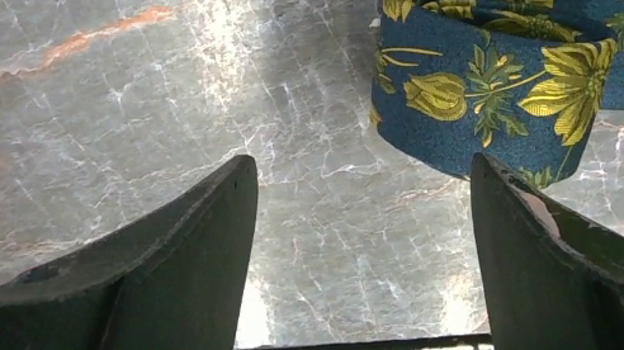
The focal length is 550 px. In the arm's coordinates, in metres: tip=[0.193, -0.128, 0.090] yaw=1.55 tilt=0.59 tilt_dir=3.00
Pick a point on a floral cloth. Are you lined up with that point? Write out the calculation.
Floral cloth: at (482, 89)
Where the gripper would land: (346, 84)
Error right in the picture ≈ 0.040 m
Error up in the picture ≈ 0.013 m
Picture right, in the arm's axes = (cos(yaw), sin(yaw)) = (cos(1.55), sin(1.55)) = (0.021, 1.000)
Picture up, in the arm's axes = (-sin(yaw), cos(yaw)) = (-1.000, 0.021)
Move = error right · picture right + error up · picture up = 0.040 · (0.021, 1.000) + 0.013 · (-1.000, 0.021) = (-0.012, 0.040) m
Goal = tip + move = (0.193, -0.128) + (-0.012, 0.040) = (0.181, -0.088) m
Length of the move = √((-0.012)² + 0.040²) = 0.042 m
Lined up (within 0.02 m)? 0.042 ≥ 0.02, so no
